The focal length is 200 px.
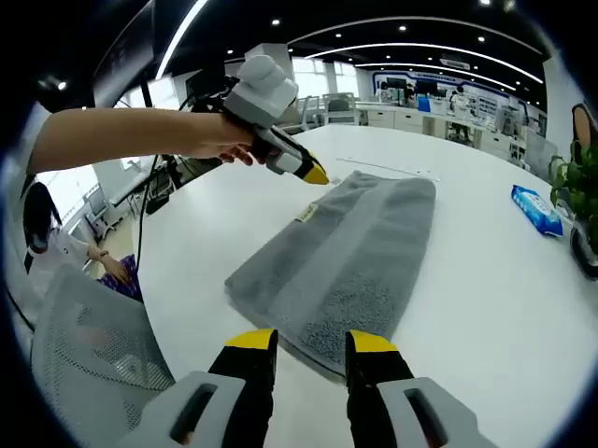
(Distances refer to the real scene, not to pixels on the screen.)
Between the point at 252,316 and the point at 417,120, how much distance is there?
8.561 ft

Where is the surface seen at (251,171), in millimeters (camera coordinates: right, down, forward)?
(-170, -207, 564)

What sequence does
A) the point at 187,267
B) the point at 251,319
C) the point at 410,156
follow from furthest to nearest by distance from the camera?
the point at 410,156, the point at 187,267, the point at 251,319

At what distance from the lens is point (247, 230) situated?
0.319m

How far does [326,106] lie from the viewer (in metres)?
2.165

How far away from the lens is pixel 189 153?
0.175 meters

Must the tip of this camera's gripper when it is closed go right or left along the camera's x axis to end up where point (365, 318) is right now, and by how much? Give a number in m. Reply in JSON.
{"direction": "right", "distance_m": 0.040}

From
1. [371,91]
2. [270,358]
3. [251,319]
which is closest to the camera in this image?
[270,358]

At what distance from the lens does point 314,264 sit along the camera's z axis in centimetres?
21.9

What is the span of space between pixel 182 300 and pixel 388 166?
0.520 m

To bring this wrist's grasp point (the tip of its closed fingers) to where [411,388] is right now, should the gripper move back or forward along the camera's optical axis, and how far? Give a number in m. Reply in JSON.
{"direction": "back", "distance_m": 0.079}

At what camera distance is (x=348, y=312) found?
0.166m

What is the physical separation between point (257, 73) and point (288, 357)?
0.861 ft

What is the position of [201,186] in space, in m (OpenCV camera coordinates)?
(-0.344, -0.171, 0.560)

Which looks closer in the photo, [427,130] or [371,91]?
[427,130]

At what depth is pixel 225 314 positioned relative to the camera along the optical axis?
0.652 ft

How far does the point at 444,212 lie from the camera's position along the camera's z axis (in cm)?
28.2

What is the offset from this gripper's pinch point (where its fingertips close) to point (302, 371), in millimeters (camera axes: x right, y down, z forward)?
(-15, 60, 15)

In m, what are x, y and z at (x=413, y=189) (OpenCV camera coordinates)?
(0.181, -0.085, 0.294)

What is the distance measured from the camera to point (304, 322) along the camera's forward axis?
6.55 inches

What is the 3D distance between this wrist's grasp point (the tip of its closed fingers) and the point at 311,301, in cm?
5.5

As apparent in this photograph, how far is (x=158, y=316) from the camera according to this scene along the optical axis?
199 millimetres

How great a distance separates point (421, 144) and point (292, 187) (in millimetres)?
590

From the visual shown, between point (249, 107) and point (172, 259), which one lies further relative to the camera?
point (172, 259)

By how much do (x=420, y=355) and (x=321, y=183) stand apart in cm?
23.6

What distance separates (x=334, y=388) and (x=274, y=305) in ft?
0.324

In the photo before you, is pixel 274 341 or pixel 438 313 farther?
pixel 438 313
